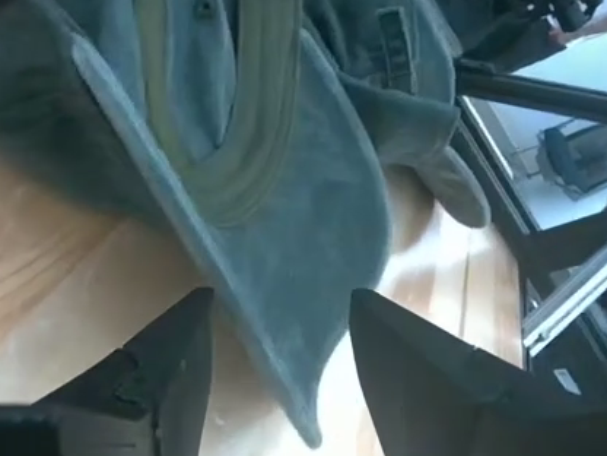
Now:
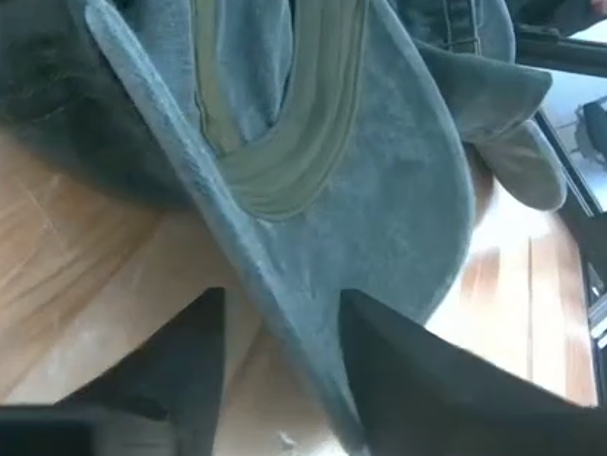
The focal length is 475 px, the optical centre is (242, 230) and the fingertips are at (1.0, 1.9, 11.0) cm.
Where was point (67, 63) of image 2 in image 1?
[52, 87]
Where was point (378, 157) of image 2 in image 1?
[310, 178]
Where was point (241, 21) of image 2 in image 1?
[188, 56]
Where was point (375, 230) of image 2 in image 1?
[308, 241]
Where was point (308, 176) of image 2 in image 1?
[249, 192]
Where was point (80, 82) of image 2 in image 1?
[62, 103]
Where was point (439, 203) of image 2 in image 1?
[363, 219]
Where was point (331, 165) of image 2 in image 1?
[269, 184]
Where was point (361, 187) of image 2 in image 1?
[295, 204]
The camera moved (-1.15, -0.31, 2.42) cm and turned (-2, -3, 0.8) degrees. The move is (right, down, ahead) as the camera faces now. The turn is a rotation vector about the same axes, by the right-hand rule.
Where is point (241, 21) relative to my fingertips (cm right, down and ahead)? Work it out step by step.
Same point in image 1: (188, 56)
Lens distortion: small
With the camera's turn undone = (188, 56) rotated by (2, 3, -0.8) degrees = (210, 38)
Disparity in x = 210 - 241 = -31 px
Pixels from centre = 210 - 242 = -32 px
Depth = (focal length * move right - pixels from centre * move ahead) / disparity = (475 * (-1.15) - (-32) * 2.42) / (-31) = (-546.25 - (-77.44)) / (-31) = -468.81 / (-31) = 15.1 cm
Right of the camera = (x - centre x) * depth / focal length = (241 - 242) * 15.1 / 475 = 0.0 cm
Down from the camera = (y - centre y) * depth / focal length = (21 - 230) * 15.1 / 475 = -6.6 cm
From the fingertips = (right, down, depth) - fingertips = (0.0, -6.6, 15.1) - (1.0, 1.9, 11.0) = (-1.0, -8.5, 4.1) cm
Would the fingertips close on that exact spot? no
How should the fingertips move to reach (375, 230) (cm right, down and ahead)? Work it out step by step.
Same point in image 1: (308, 241)
Lens distortion: small
With the camera's turn undone = (308, 241) rotated by (2, 3, -0.8) degrees = (334, 223)
Disparity in x = 334 - 375 = -41 px
Pixels from centre = 334 - 242 = 92 px
Depth = (focal length * move right - pixels from centre * move ahead) / disparity = (475 * (-1.15) - 92 * 2.42) / (-41) = (-546.25 - 222.64) / (-41) = -768.89 / (-41) = 18.8 cm
Right of the camera = (x - centre x) * depth / focal length = (375 - 242) * 18.8 / 475 = 5.3 cm
Down from the camera = (y - centre y) * depth / focal length = (230 - 230) * 18.8 / 475 = 0.0 cm
From the fingertips = (right, down, depth) - fingertips = (5.3, 0.0, 18.8) - (1.0, 1.9, 11.0) = (4.3, -1.9, 7.8) cm
Would the fingertips close on that exact spot? no
